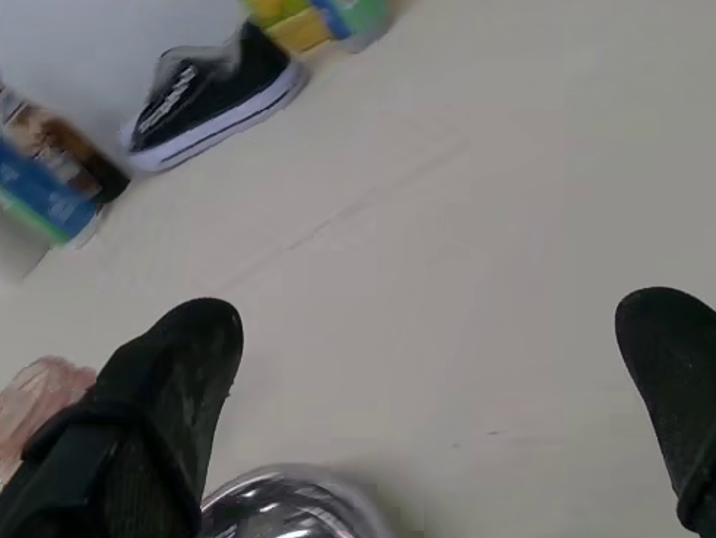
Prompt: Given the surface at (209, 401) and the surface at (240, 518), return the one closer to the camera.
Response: Pretty sure it's the surface at (209, 401).

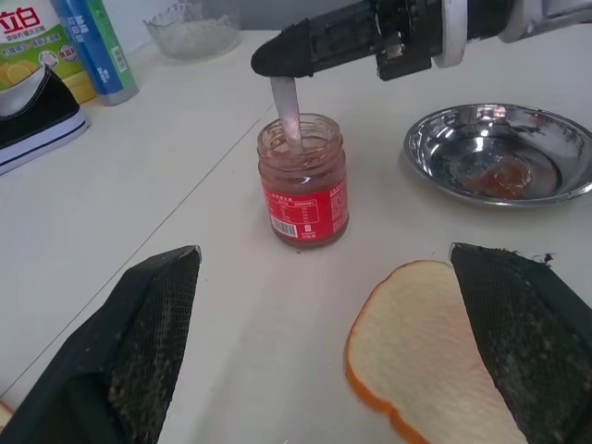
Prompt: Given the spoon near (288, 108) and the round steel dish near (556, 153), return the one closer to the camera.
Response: Pretty sure it's the spoon.

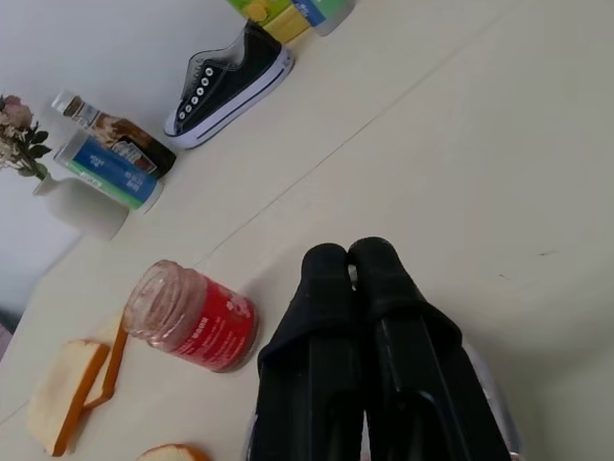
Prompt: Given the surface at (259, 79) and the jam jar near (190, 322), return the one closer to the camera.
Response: Pretty sure it's the jam jar near (190, 322).

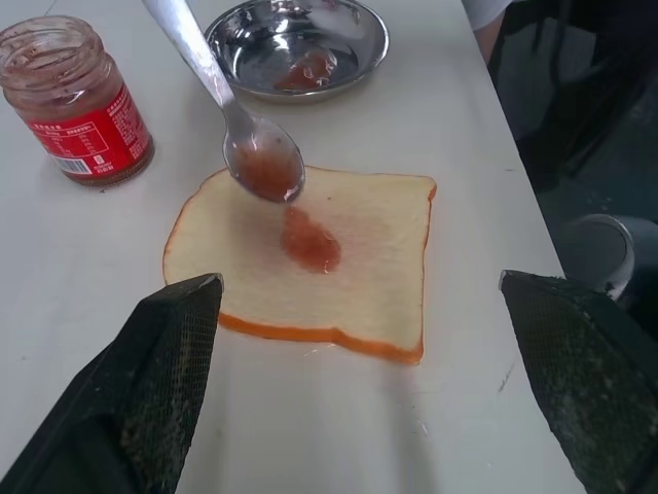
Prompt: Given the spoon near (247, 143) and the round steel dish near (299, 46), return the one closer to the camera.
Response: Pretty sure it's the spoon.

